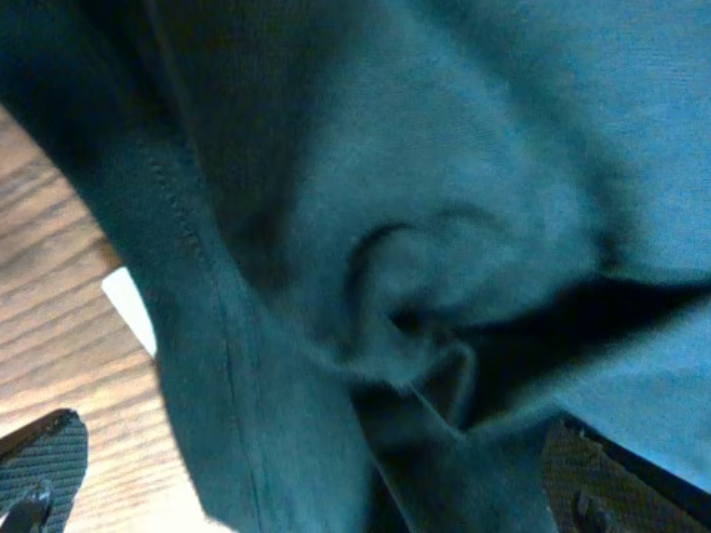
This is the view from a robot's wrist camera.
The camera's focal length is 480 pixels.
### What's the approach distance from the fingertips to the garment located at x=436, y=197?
4.0 cm

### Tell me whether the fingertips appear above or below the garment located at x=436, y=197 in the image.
below

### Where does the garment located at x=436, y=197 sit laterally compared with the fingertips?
2.9 cm right

